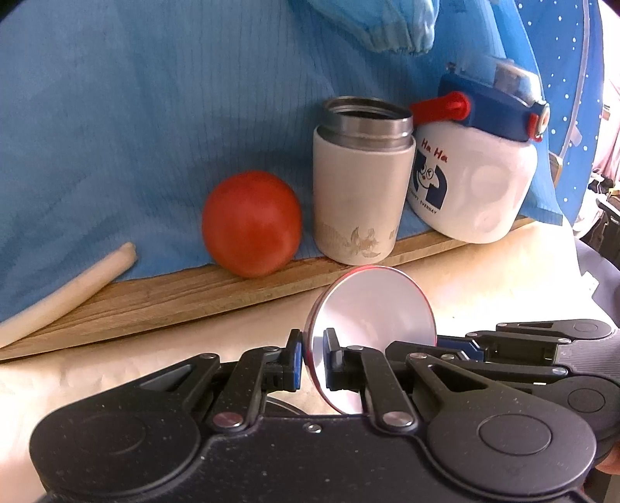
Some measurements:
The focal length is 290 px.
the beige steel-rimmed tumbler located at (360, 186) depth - 16 cm
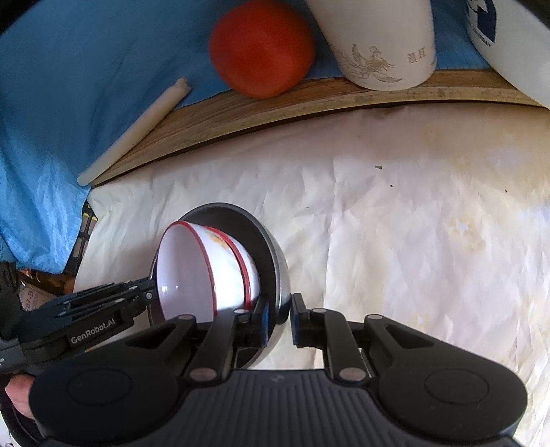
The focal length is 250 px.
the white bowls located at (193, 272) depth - 15 cm
